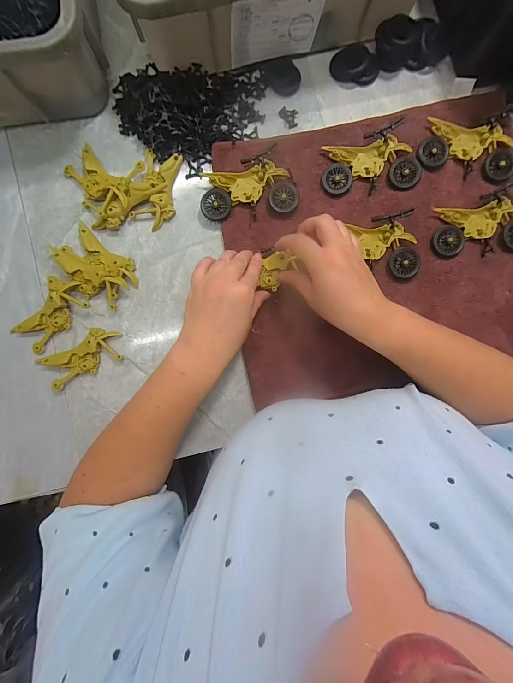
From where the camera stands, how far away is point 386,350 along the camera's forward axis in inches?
10.98

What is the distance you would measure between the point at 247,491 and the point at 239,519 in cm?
2.1

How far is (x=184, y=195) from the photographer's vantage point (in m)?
0.360

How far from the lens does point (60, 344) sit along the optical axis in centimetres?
35.2

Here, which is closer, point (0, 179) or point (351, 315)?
point (351, 315)

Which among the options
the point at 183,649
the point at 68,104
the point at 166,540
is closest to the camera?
the point at 183,649

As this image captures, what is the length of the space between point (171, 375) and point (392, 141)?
386 millimetres

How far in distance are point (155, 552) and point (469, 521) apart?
23.5 cm

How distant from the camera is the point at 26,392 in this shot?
0.350 meters

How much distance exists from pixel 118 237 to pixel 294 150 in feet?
0.818

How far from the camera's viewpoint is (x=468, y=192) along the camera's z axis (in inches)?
13.96

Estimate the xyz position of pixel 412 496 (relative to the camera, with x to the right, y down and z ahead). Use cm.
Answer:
(10.8, 10.7, 19.3)

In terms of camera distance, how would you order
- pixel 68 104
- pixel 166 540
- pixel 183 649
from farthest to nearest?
pixel 68 104 → pixel 166 540 → pixel 183 649

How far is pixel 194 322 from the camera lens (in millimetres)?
272

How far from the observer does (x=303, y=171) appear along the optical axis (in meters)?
0.354

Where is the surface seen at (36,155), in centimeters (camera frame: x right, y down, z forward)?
(-28.6, -24.1, 36.2)

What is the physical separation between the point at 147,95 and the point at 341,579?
0.495 metres

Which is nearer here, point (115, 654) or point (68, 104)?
point (115, 654)

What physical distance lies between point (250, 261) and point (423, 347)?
0.203 metres

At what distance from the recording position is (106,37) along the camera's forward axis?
1.192 ft

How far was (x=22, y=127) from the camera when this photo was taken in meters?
0.364

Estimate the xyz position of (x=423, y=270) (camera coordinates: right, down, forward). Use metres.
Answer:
(0.210, -0.090, 0.351)
